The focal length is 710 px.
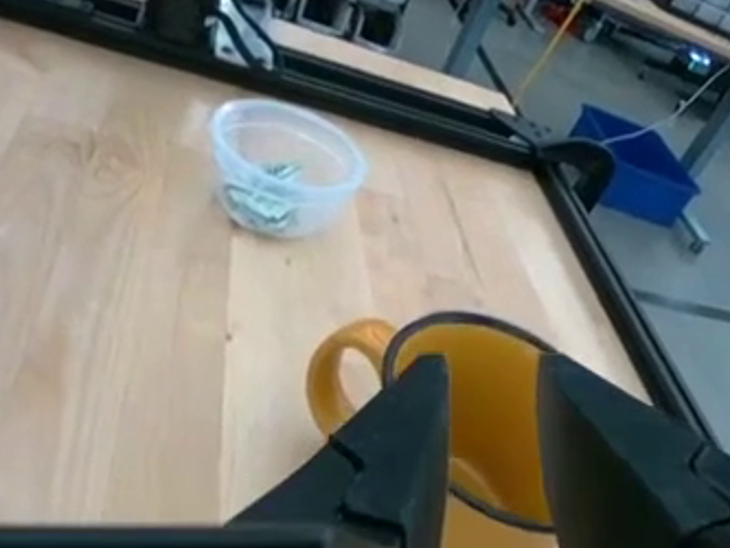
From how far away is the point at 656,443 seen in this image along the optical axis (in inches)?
2.84

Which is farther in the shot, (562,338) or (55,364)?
(562,338)

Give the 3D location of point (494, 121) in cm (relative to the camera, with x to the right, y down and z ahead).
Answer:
(13.5, -15.7, 71.9)

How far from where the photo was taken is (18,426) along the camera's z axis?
12.29 inches

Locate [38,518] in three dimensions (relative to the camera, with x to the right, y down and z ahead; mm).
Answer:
(-126, 95, 286)

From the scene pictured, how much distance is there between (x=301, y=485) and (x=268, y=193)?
396mm

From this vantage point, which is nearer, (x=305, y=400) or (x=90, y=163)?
(x=305, y=400)

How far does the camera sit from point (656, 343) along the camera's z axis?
0.517 m

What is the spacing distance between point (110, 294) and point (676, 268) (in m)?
2.629

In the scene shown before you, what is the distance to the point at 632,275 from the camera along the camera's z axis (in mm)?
2491

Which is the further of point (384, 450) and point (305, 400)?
point (305, 400)

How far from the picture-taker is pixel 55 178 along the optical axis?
1.445 feet

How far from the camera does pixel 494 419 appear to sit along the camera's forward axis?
35.0cm

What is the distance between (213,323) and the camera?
15.58 inches

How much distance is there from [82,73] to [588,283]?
0.429 meters

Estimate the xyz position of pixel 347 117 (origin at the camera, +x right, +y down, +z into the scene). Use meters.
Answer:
(-0.014, -0.143, 0.645)

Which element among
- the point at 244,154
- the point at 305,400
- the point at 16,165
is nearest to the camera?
the point at 305,400

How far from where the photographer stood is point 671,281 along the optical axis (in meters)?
2.554

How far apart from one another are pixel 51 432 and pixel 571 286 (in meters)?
0.397

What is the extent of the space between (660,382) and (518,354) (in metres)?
0.215

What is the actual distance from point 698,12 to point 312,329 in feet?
8.083

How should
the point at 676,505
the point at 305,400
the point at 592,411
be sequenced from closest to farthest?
the point at 676,505 → the point at 592,411 → the point at 305,400

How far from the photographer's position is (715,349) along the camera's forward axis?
2.302m
